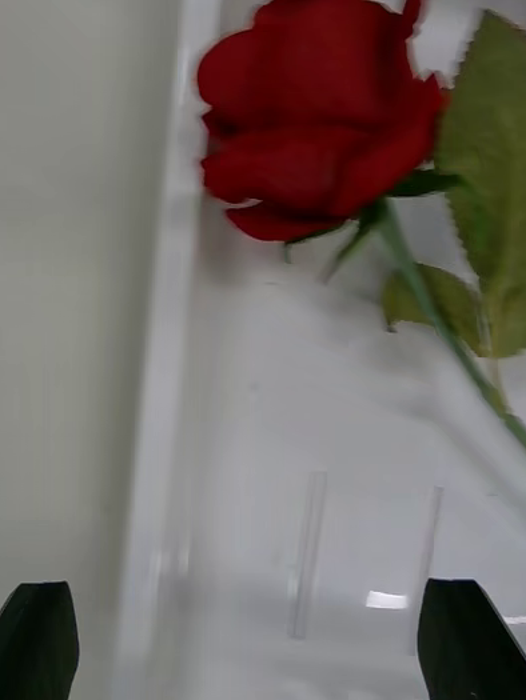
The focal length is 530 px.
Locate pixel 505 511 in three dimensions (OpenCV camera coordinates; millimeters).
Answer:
(99, 66, 220)

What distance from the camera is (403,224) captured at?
0.21 m

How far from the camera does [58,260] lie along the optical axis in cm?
21.9

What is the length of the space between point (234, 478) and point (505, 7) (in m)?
0.21

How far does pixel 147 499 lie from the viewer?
19.5 cm

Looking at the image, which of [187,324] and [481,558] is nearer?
[187,324]

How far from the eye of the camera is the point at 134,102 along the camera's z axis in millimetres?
213

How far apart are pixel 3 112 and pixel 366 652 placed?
27.5 cm

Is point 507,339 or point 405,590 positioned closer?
point 507,339

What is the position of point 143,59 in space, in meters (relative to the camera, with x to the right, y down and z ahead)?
(-0.049, -0.121, 0.211)

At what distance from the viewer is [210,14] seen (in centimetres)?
17.4

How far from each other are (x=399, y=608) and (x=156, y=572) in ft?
0.34

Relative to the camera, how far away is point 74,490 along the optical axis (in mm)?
228

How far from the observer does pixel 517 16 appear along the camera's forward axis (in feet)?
0.66

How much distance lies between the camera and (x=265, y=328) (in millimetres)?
217

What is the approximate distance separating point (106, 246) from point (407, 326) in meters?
0.13

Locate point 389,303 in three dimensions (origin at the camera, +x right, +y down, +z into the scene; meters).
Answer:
(0.050, -0.019, 0.210)

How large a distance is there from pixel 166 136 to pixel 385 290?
11.0 centimetres

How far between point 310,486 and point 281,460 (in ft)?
0.05

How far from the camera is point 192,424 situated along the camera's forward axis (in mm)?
220

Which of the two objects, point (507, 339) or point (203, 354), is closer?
point (507, 339)
